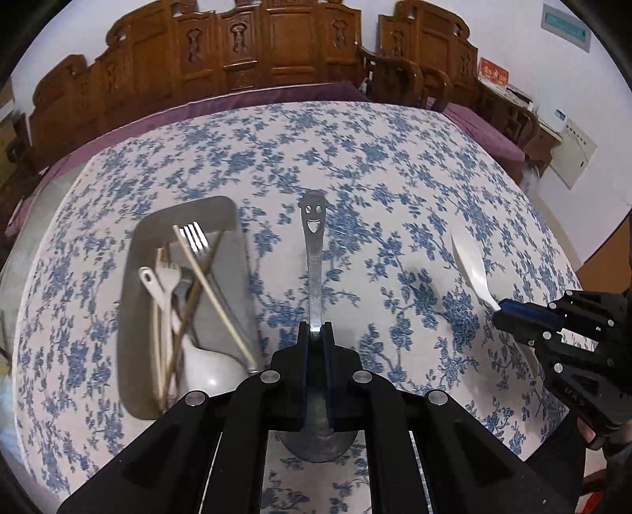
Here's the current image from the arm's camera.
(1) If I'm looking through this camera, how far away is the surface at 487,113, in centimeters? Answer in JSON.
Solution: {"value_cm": 95.3}
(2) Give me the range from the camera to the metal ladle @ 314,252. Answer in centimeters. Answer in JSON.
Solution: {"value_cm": 13.2}
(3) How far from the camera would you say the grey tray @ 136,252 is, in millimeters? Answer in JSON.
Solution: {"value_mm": 206}
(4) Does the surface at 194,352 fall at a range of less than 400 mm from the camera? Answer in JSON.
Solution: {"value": true}
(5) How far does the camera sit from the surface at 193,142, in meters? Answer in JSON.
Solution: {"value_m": 0.398}
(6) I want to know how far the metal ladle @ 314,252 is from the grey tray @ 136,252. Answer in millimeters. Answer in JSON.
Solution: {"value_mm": 203}
